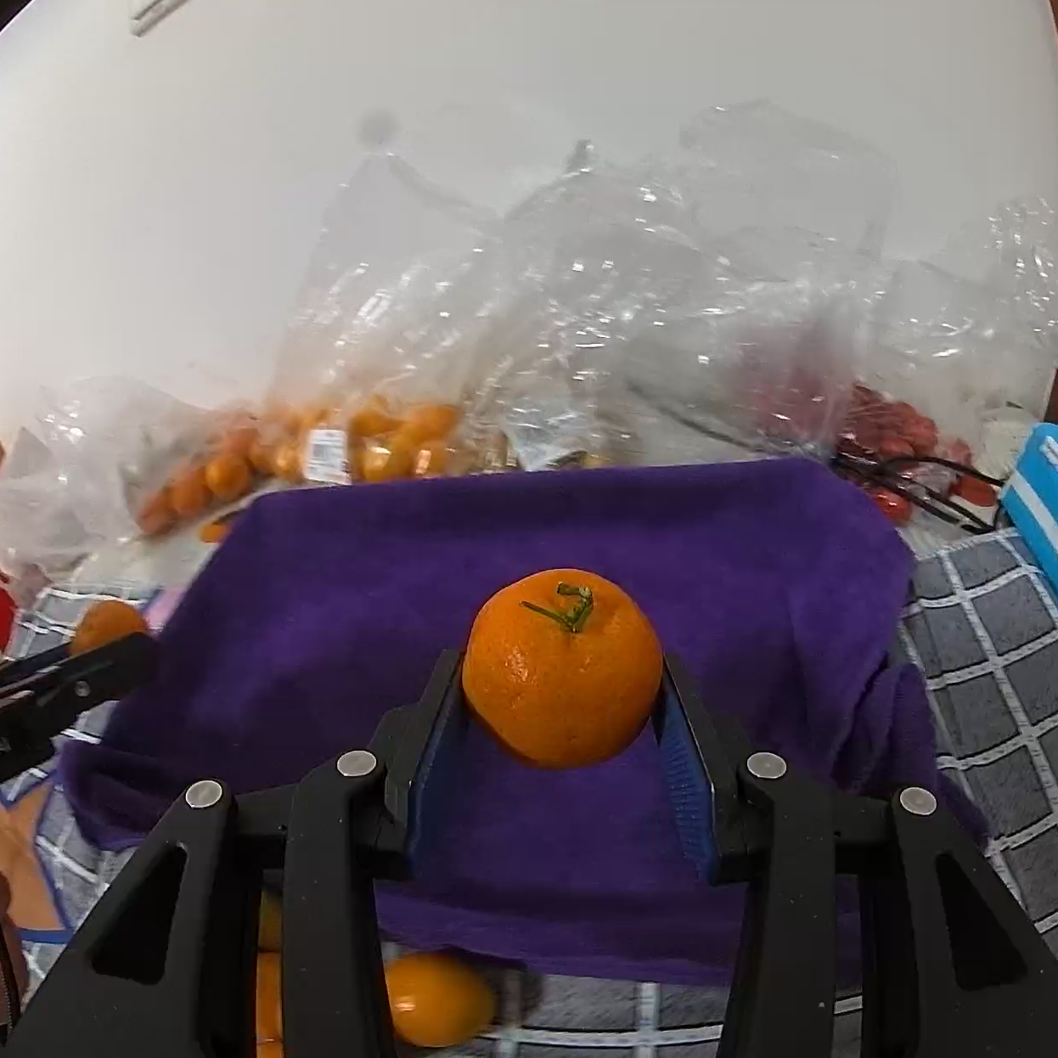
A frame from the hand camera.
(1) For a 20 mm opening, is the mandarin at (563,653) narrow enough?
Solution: no
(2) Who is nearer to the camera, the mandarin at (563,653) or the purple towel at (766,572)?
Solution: That would be the mandarin.
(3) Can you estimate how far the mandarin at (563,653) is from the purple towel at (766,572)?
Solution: Close to 163 mm.
